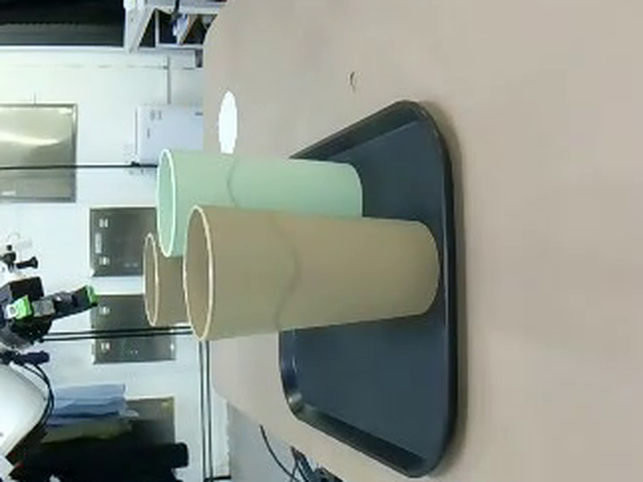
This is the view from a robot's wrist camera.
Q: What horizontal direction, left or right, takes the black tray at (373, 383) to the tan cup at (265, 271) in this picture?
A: Left.
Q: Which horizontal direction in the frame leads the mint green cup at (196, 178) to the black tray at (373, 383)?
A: Right.
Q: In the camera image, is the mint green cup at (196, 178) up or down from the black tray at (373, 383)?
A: Up.
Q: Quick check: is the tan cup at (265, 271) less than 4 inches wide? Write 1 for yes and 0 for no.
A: 1
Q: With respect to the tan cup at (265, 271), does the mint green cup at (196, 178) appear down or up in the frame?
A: Up.
